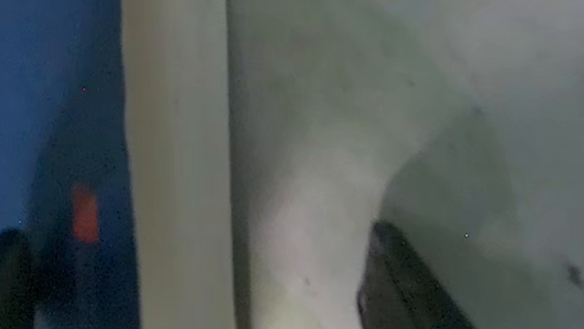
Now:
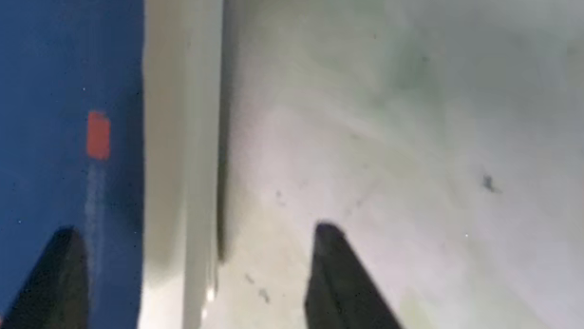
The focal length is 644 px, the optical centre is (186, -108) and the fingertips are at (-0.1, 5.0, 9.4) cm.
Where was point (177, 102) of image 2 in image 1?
[165, 173]
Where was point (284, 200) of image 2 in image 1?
[314, 288]
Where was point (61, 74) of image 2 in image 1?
[40, 138]
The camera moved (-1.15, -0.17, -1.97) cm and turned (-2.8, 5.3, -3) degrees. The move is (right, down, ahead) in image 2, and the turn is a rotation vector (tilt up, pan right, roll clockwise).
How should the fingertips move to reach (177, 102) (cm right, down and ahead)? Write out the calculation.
Match in image 1: (165, 173)
Lens distortion: small
Without the rotation = (165, 173) rotated by (2.8, -5.3, 3) degrees = (92, 135)
Shift in x = 92 - 177 = -85 px
Pixels from centre = 92 - 186 = -94 px
Depth = (focal length × move right - pixels from centre × move ahead) / shift = (644 × (-1.15) - (-94) × (-1.97)) / (-85) = (-740.6 - 185.18) / (-85) = -925.78 / (-85) = 10.9 cm
Right of the camera ≈ -0.2 cm
Down from the camera ≈ 3.3 cm
From the fingertips = (right, down, depth) - fingertips = (-0.2, 3.3, 10.9) - (-0.1, 5.0, 9.4) = (-0.1, -1.7, 1.5) cm
If I closed now, would that point be between the fingertips? no
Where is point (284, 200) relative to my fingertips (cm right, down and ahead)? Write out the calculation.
Match in image 1: (314, 288)
Lens distortion: small
Without the rotation = (314, 288) rotated by (2.8, -5.3, 3) degrees = (231, 246)
Shift in x = 231 - 284 = -53 px
Pixels from centre = 231 - 186 = 45 px
Depth = (focal length × move right - pixels from centre × move ahead) / shift = (644 × (-1.15) - 45 × (-1.97)) / (-53) = (-740.6 - (-88.65)) / (-53) = -651.95 / (-53) = 12.3 cm
Right of the camera ≈ 1.9 cm
Down from the camera ≈ 5.5 cm
From the fingertips = (right, down, depth) - fingertips = (1.9, 5.5, 12.3) - (-0.1, 5.0, 9.4) = (2.0, 0.5, 2.9) cm
If I closed now, would that point be between the fingertips? no
